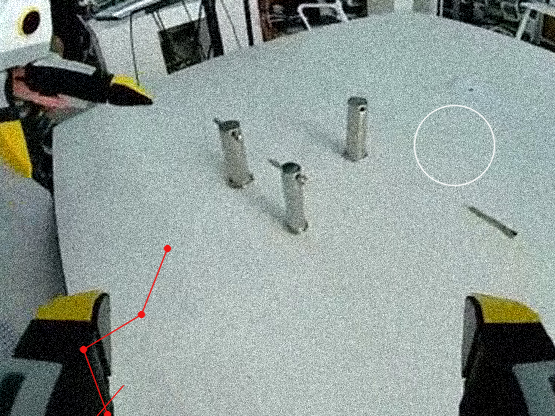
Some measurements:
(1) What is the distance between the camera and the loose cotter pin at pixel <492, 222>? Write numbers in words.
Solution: Twenty-three centimetres.
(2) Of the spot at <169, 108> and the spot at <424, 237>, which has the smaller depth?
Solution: The spot at <424, 237>.
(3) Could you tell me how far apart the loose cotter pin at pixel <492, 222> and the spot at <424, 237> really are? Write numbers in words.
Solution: Seven centimetres.
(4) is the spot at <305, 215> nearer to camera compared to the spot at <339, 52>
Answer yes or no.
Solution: Yes.
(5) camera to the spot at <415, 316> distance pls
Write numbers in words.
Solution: Nineteen centimetres.
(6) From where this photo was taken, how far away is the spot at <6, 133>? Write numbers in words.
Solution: Fourteen centimetres.
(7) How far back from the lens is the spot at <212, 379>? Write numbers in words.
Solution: Seventeen centimetres.
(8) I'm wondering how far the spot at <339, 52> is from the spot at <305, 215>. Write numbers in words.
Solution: Forty-five centimetres.
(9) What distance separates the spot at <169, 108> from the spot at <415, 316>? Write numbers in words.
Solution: Forty-four centimetres.
